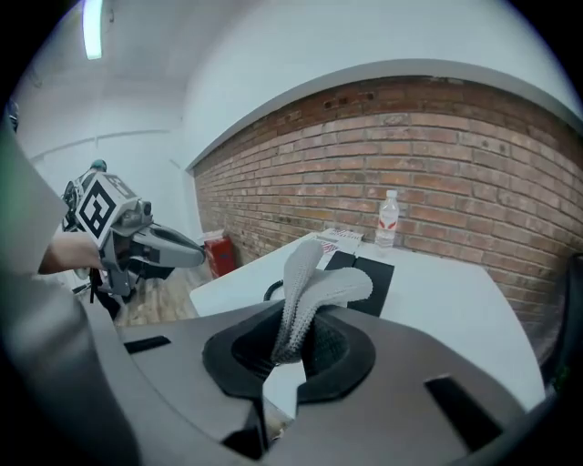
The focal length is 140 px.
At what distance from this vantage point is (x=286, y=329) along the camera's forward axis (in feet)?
0.248

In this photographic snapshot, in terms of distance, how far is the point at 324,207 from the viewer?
2.172 ft

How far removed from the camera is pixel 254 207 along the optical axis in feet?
3.366

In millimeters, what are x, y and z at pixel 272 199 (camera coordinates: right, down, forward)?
(-134, -212, 874)

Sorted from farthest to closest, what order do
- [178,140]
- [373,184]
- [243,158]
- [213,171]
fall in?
[178,140] > [213,171] > [243,158] > [373,184]

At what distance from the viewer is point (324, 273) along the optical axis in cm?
10.8

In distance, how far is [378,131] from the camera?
418 mm

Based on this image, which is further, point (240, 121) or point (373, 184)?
point (240, 121)

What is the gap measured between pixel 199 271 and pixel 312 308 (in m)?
2.111

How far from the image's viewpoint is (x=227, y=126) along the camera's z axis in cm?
78.1

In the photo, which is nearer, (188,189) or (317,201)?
(317,201)

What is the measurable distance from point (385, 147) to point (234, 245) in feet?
4.894

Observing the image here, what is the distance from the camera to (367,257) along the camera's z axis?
448 millimetres

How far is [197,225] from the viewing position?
2211 millimetres

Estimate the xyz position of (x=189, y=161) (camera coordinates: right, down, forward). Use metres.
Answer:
(-1.414, -0.970, 1.497)

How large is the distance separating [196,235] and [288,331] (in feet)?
9.211

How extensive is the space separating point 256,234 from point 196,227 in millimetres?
1850

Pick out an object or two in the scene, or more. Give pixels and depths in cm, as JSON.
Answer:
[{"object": "textured fabric", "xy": [313, 286], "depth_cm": 9.6}]
